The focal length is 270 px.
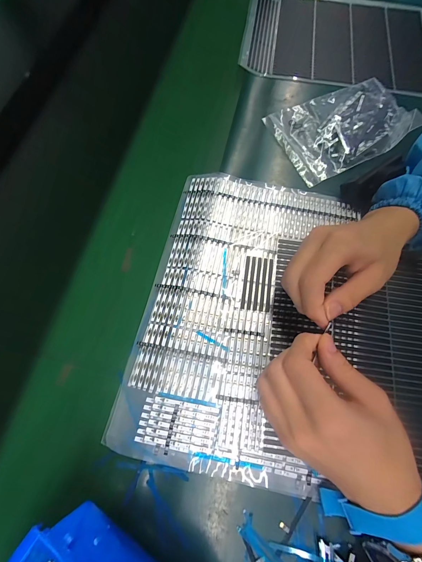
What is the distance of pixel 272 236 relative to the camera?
0.994 ft

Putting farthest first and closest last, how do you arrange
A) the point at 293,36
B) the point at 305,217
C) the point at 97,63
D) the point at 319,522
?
the point at 97,63 > the point at 293,36 > the point at 305,217 > the point at 319,522

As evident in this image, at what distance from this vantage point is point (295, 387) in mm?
183

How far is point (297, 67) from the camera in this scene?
63.4cm

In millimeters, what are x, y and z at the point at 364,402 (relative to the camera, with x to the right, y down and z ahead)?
(113, 89, 187)

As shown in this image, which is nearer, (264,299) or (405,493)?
(405,493)

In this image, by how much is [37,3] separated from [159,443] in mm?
1400

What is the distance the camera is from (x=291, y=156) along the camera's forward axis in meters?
0.343

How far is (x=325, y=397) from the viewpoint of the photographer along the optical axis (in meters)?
0.169

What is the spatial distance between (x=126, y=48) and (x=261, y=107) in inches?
47.63

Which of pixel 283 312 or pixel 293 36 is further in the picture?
pixel 293 36

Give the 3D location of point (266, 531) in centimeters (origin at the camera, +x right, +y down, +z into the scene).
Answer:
(4.8, 20.9, 21.9)

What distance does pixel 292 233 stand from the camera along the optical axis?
0.305m

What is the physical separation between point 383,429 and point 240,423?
0.117 meters

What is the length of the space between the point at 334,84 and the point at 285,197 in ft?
0.744

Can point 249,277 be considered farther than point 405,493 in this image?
Yes

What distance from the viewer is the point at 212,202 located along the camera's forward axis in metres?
0.318

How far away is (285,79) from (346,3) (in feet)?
0.782

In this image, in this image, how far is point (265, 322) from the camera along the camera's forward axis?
27.1cm

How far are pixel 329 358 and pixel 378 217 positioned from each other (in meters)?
0.156

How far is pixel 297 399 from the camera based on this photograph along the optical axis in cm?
18.0

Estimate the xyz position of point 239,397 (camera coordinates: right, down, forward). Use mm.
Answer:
(29, 109, 247)

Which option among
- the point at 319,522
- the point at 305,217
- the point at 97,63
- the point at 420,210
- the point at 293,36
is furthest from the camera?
the point at 97,63
